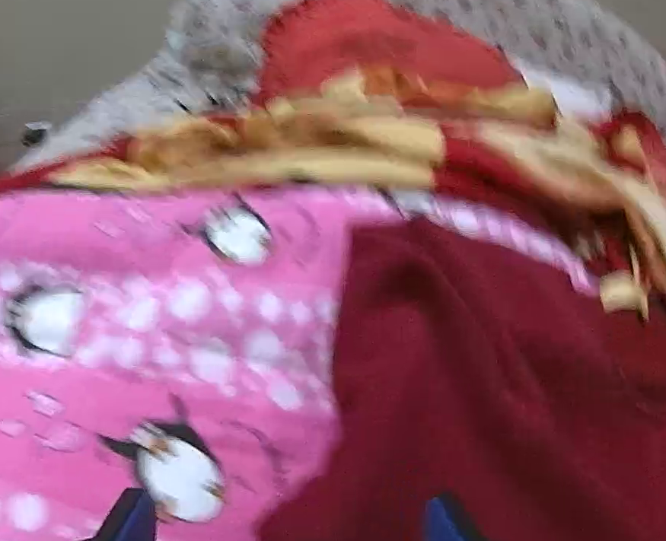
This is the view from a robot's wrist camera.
How long would a straight line from the spot at pixel x=290, y=269 to the dark red knitted garment at pixel x=573, y=433 be, in m? Digits only.
0.162
How long would a straight line from the spot at pixel x=181, y=191 to the spot at pixel x=591, y=46 be, in m? Digits only.
0.885
How long would a straight line from the spot at pixel x=635, y=410 to the spot at pixel x=533, y=219 be, in m? Digits only.
0.156
How long would a straight line from the spot at pixel x=662, y=374 to the spot at pixel x=242, y=391 be, in m? Digits only.
0.238
Range to the dark red knitted garment at pixel x=573, y=433, in m? Digits only.
0.191
camera to the spot at pixel x=181, y=191 distance pls
(in m) Digits only.
0.289
